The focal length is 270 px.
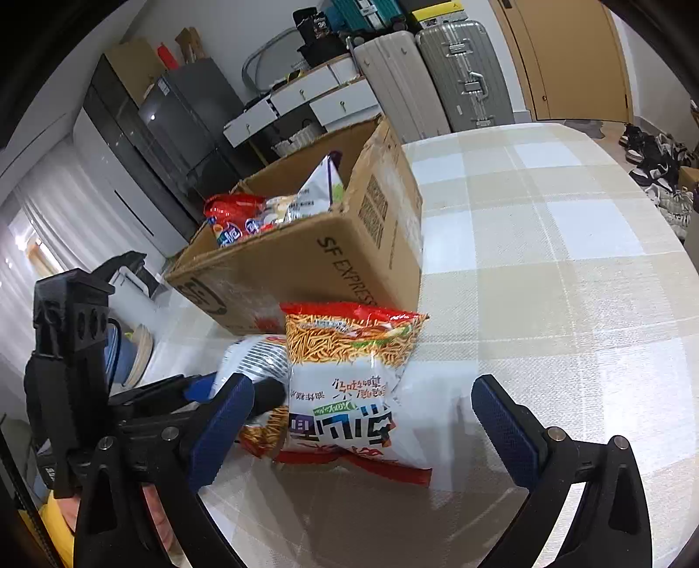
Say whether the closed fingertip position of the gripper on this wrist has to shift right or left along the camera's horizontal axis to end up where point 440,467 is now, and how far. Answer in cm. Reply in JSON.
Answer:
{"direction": "right", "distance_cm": 4.2}

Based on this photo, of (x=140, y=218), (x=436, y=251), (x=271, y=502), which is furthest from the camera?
(x=140, y=218)

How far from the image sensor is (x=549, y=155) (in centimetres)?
25.1

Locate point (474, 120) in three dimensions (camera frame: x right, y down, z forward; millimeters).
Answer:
(637, -1038, 1165)

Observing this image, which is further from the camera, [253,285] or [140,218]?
[140,218]

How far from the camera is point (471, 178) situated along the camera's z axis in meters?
0.281

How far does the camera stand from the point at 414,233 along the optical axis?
8.31 inches

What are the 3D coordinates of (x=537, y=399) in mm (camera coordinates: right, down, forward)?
(99, 54, 121)

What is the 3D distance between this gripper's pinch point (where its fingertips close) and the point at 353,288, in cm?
5.0

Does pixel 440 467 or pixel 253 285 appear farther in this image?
pixel 253 285

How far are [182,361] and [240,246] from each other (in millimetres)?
277

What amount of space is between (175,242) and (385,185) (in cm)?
367.1

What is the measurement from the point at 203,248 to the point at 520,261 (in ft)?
0.987

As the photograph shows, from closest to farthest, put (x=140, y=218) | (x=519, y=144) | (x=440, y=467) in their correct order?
(x=440, y=467)
(x=519, y=144)
(x=140, y=218)

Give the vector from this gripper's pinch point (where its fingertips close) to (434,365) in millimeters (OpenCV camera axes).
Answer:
(45, 4, 35)

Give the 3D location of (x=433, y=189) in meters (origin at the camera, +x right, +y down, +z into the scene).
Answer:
(0.087, -0.138, 0.298)

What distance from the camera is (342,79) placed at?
1193 millimetres

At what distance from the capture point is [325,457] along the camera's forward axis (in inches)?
5.14

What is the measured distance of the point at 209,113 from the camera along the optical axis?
4.853 ft

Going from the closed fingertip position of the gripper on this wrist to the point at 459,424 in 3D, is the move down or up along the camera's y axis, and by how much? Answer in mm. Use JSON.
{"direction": "down", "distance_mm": 32}

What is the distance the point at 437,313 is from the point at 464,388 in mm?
61

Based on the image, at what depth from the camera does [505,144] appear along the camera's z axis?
30.7 cm

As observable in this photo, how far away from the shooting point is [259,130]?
5.096 ft

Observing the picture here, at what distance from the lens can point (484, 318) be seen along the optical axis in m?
0.169

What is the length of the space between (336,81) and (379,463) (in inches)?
70.91

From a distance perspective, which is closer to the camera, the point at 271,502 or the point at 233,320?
the point at 271,502

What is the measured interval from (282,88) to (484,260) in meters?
1.852
